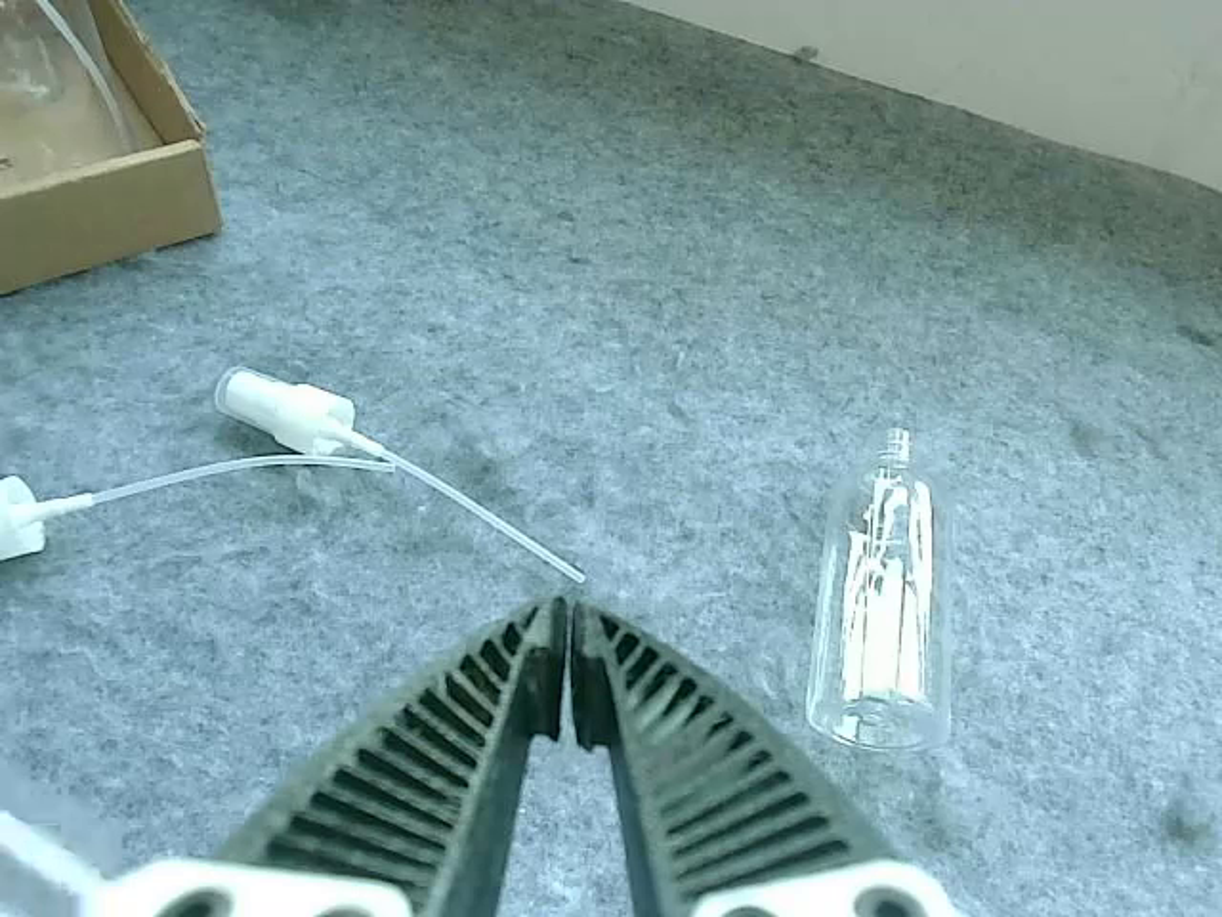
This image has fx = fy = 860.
**Could you work out the distance between the thin tube seen at (256, 459) and the cardboard box seen at (83, 218) (cm)?**
11.5

**Does a 3 centimetres opening suffice to grasp the bottle seen at (881, 658) across its width? (yes/no)**
No.

**Find the distance between the thin tube seen at (256, 459) and the camera. Answer in cm.**
26.8

